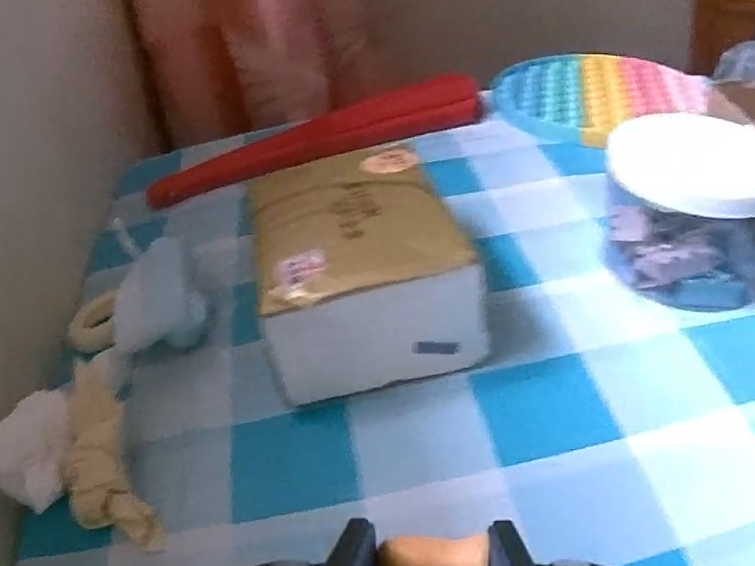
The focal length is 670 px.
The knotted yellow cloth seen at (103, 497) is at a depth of 0.252 metres.
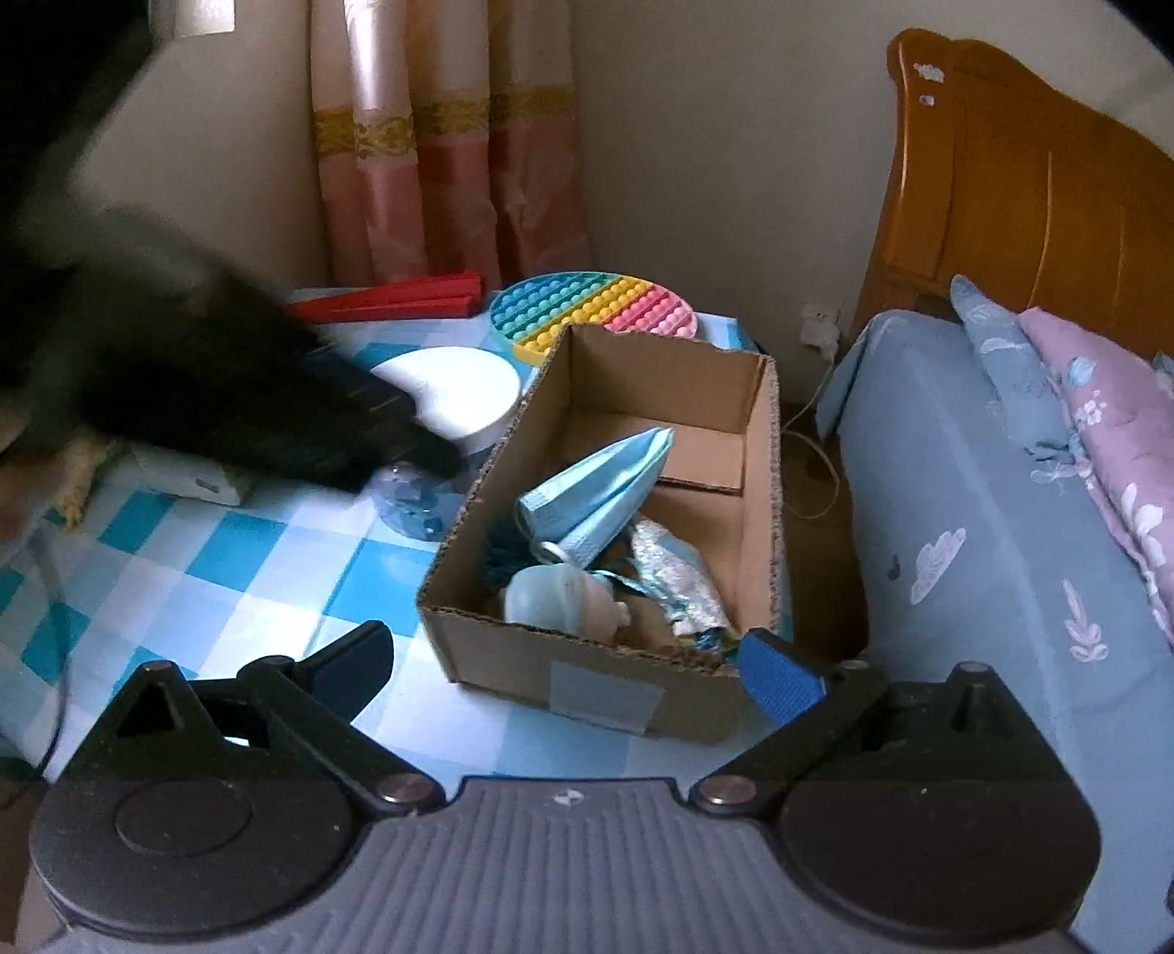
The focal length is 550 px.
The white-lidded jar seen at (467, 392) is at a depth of 0.288 metres.
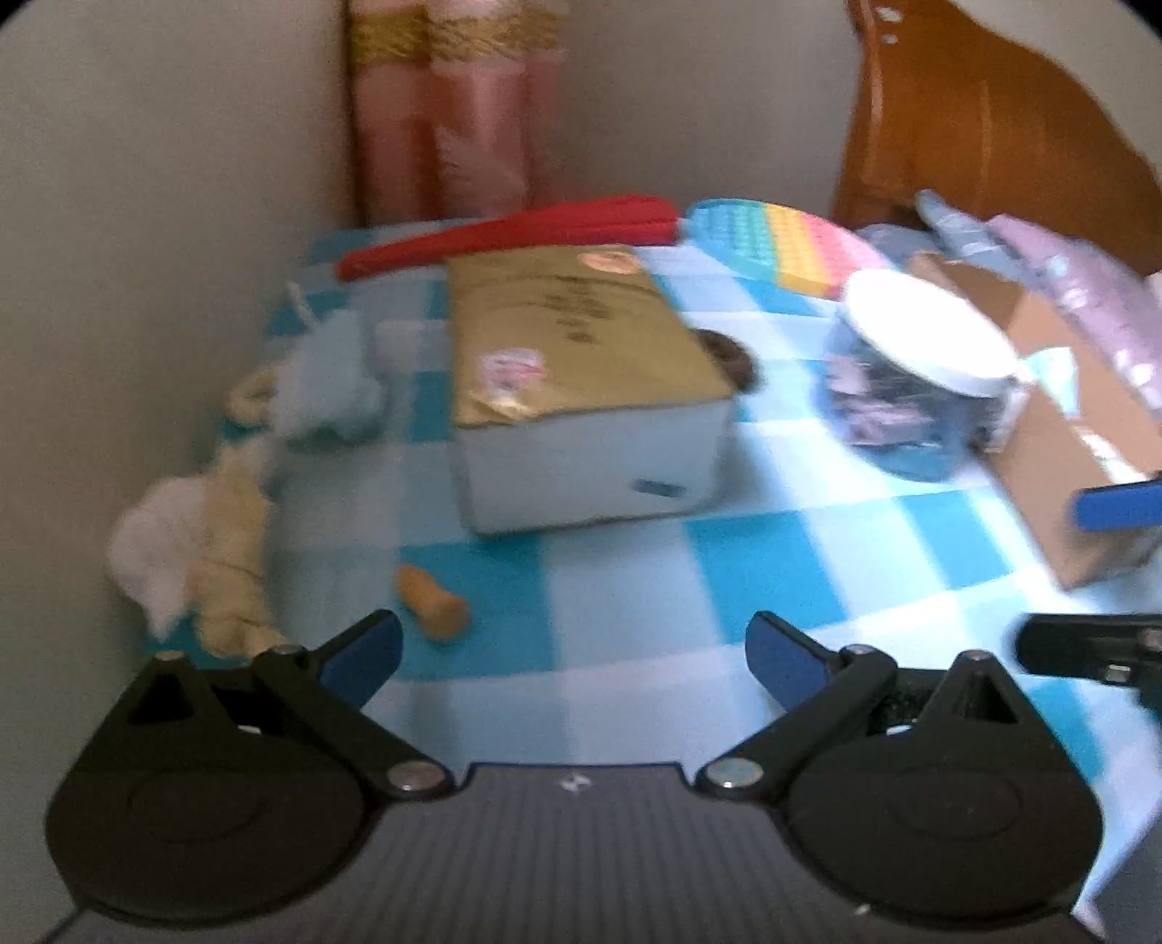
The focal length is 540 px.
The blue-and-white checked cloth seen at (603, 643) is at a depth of 0.176 metres.
